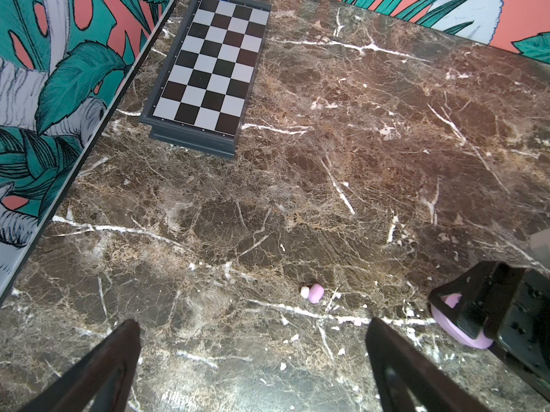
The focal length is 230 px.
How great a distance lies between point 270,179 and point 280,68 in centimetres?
18.9

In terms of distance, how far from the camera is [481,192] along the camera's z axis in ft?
1.223

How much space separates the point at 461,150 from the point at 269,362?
0.401 m

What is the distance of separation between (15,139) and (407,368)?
395 mm

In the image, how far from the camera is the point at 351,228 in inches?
12.78

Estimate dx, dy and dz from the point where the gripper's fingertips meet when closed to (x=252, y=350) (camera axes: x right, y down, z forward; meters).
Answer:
(-0.016, 0.104, 0.169)

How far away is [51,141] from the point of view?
10.95 inches

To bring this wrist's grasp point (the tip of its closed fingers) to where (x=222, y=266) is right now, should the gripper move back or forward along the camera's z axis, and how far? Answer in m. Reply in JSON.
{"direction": "forward", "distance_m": 0.188}

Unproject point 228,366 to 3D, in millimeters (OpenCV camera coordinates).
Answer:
(-53, 165, 256)

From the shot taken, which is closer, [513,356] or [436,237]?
[513,356]

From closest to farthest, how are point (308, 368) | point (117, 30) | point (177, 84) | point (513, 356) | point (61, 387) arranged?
1. point (61, 387)
2. point (513, 356)
3. point (308, 368)
4. point (177, 84)
5. point (117, 30)

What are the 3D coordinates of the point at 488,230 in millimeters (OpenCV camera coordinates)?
(292, 31, 356)

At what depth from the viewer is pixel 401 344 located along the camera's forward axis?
82mm

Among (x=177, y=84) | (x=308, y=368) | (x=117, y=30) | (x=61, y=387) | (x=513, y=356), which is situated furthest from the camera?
(x=117, y=30)

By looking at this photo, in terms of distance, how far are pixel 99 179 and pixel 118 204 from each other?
0.142 ft

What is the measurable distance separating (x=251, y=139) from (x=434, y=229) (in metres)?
0.280

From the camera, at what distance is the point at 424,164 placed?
37.1 centimetres

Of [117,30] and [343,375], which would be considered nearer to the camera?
[343,375]

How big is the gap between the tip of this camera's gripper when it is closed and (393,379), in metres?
0.053

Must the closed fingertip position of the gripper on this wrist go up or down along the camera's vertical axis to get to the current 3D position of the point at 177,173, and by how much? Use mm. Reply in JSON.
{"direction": "up", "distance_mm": 91}

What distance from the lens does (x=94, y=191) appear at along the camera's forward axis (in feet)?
0.919

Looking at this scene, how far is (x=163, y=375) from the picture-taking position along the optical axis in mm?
243

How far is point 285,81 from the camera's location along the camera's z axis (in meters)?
0.376

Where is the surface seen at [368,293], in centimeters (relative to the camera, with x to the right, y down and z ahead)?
(11.3, 10.1, 30.4)

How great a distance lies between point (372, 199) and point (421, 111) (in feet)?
0.587

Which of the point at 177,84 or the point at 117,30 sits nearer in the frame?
the point at 177,84

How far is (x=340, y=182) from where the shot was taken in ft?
1.119
